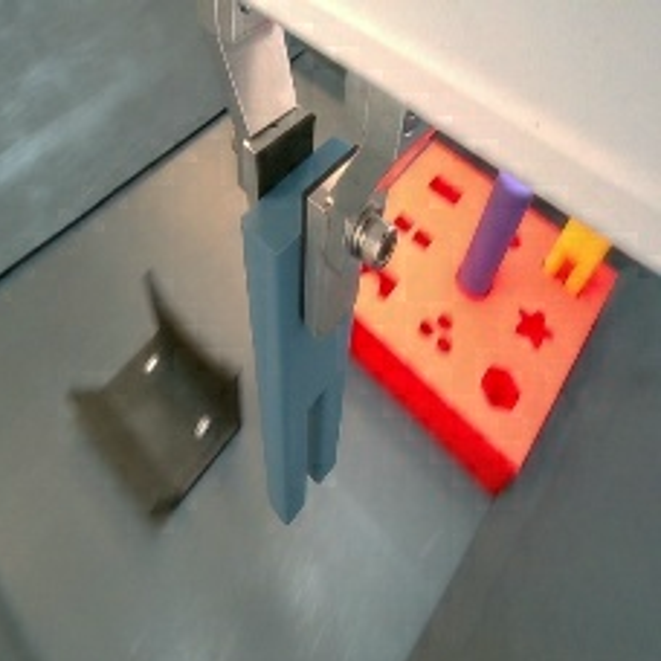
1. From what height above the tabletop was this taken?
The lens's height over the tabletop is 15.6 inches.
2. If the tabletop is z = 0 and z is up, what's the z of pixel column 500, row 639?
Measured up from the tabletop, pixel column 500, row 639 is at 2.0 inches.
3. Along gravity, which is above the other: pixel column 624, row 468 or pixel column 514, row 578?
The one that's higher is pixel column 624, row 468.
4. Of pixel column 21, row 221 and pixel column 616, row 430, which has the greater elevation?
Of pixel column 21, row 221 and pixel column 616, row 430, pixel column 616, row 430 is higher.
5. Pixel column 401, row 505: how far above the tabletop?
Measured up from the tabletop, pixel column 401, row 505 is at 0.0 inches.
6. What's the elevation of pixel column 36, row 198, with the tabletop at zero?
Measured up from the tabletop, pixel column 36, row 198 is at 1.2 inches.
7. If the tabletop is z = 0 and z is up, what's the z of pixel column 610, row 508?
Relative to the tabletop, the height of pixel column 610, row 508 is 2.9 inches.
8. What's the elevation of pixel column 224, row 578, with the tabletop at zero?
Measured up from the tabletop, pixel column 224, row 578 is at 0.0 inches.
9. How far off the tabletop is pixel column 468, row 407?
Pixel column 468, row 407 is 2.0 inches above the tabletop.
